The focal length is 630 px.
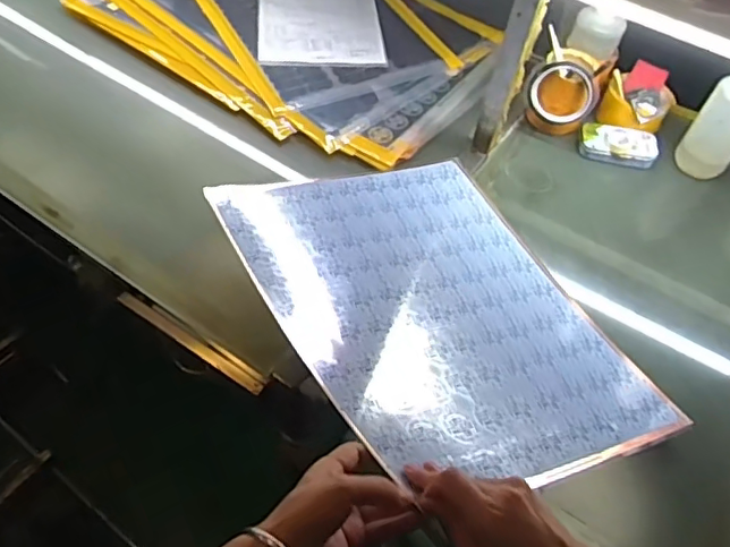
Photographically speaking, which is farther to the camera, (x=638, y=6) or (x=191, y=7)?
(x=191, y=7)

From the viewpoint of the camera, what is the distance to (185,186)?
0.86 meters

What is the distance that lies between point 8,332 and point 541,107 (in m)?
1.19

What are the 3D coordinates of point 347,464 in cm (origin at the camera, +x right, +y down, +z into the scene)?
(-1.5, 15.4, 51.0)

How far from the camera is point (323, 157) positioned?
962 millimetres

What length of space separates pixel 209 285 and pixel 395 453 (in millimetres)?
366

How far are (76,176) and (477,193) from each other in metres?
0.57

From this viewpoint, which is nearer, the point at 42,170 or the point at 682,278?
the point at 42,170

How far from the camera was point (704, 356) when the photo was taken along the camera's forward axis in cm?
114.3

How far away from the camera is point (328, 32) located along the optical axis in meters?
1.12

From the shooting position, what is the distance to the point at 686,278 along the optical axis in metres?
1.03

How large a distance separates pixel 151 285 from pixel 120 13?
613 mm

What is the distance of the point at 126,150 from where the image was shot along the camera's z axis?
34.62 inches

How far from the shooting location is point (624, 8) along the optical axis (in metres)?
0.80

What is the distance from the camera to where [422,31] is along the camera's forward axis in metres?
1.17

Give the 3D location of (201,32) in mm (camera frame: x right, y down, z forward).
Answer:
(-287, -423, 1089)

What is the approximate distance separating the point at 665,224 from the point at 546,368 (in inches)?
17.63

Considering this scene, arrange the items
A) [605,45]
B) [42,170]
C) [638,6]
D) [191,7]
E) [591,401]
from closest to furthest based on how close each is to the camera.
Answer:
[591,401], [638,6], [42,170], [605,45], [191,7]

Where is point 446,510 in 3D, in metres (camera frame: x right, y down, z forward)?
(0.057, 0.169, 0.456)

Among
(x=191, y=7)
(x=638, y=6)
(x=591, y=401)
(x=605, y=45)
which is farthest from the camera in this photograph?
(x=191, y=7)

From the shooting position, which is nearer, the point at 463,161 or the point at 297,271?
the point at 297,271

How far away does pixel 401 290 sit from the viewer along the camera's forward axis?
2.447 ft

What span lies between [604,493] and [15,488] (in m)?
1.00
